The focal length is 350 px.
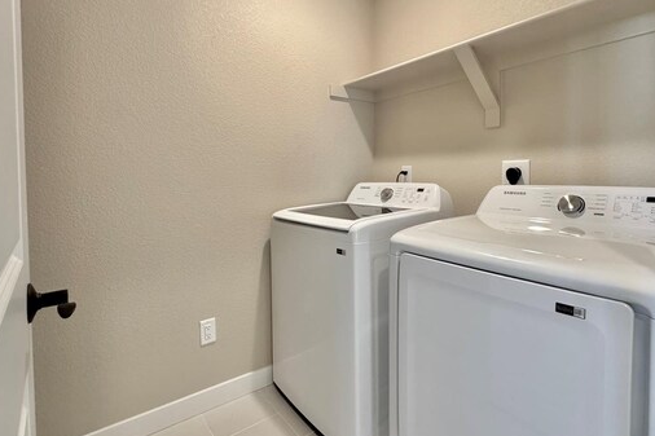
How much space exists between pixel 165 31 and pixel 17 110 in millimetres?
1009

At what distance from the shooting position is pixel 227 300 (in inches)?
67.3

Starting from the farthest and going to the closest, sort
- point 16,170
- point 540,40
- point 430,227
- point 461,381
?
1. point 540,40
2. point 430,227
3. point 461,381
4. point 16,170

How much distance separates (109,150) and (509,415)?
5.21 feet

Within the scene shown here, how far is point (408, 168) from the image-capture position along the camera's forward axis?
2055 millimetres

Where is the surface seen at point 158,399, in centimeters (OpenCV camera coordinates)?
(-76, 81, 154)

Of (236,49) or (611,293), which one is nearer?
(611,293)

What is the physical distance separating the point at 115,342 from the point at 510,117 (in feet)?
6.50

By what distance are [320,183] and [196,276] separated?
0.85 metres

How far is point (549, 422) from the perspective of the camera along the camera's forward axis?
31.8 inches

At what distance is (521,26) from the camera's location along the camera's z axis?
1275 millimetres

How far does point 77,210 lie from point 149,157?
34 cm

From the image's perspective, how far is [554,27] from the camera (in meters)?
1.31

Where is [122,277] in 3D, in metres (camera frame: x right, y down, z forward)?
(-0.85, 0.25, 1.41)

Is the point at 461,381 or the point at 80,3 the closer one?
the point at 461,381

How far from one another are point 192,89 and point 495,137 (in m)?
1.42

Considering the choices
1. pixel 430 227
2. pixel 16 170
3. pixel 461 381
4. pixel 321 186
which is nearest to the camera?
pixel 16 170

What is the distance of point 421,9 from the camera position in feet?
6.33

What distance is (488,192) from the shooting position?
1.62 meters

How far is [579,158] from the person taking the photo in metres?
1.43

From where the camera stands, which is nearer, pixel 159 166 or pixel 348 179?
pixel 159 166

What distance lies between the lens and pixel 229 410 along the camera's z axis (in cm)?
168

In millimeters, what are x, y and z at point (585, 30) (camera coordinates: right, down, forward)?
(968, -706, 1334)
